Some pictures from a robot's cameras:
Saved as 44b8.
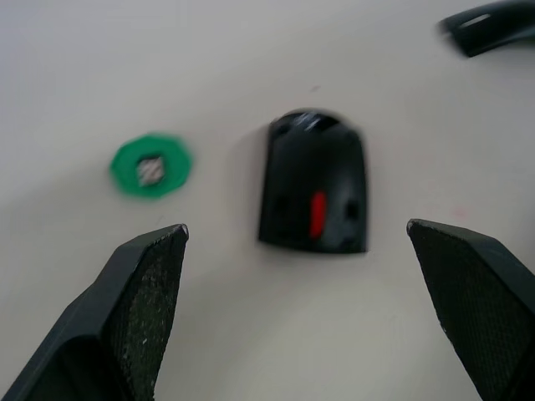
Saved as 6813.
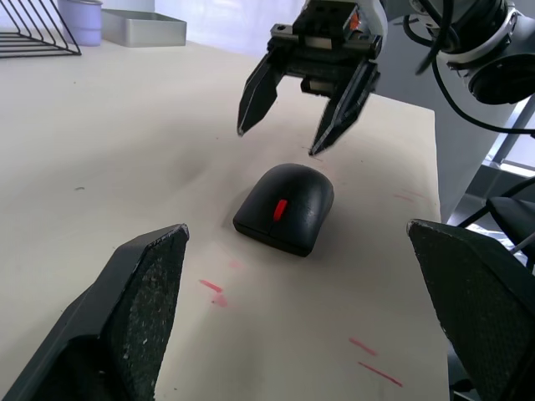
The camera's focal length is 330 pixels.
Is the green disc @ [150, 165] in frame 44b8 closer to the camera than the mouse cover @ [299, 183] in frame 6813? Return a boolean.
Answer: True
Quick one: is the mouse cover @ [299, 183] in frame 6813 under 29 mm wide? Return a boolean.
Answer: False
